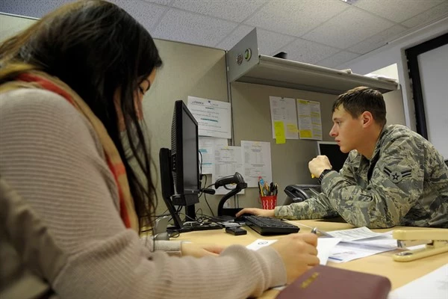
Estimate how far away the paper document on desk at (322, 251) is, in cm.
71.7
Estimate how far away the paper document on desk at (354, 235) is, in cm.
84.0
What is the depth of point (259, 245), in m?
0.785
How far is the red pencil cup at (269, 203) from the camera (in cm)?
160.4
